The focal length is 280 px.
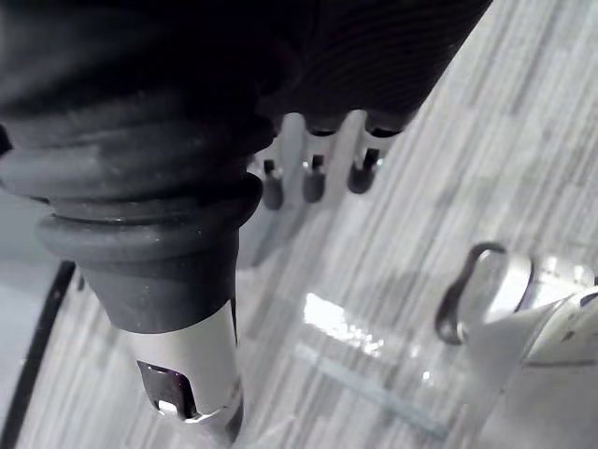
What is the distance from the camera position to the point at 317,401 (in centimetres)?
60.4

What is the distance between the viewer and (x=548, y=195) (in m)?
0.519

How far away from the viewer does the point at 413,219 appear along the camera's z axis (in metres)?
0.582

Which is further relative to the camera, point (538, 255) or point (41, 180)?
point (538, 255)

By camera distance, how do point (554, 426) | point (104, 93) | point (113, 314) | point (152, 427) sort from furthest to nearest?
1. point (152, 427)
2. point (554, 426)
3. point (113, 314)
4. point (104, 93)

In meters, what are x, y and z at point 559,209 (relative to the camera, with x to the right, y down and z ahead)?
(0.484, -0.049, 0.512)

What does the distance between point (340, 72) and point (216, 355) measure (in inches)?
3.25

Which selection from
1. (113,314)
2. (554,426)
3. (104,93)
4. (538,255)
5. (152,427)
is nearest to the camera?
(104,93)

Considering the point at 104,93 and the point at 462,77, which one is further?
the point at 462,77

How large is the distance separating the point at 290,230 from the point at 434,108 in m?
0.395

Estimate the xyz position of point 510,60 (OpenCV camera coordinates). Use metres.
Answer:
(0.432, -0.346, 0.555)

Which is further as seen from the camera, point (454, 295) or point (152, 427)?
point (152, 427)

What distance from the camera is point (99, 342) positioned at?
0.833 m

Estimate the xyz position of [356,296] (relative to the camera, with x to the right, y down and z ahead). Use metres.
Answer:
(0.137, 0.127, 0.600)

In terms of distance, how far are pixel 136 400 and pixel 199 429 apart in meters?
0.876

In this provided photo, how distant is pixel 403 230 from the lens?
0.586 metres

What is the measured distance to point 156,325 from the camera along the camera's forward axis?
2.61 inches

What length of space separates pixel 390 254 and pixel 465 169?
0.727 feet

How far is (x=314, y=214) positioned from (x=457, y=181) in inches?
11.59

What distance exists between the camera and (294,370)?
0.625m

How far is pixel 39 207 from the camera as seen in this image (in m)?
0.737

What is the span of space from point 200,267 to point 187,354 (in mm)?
26

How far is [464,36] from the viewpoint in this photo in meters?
0.073
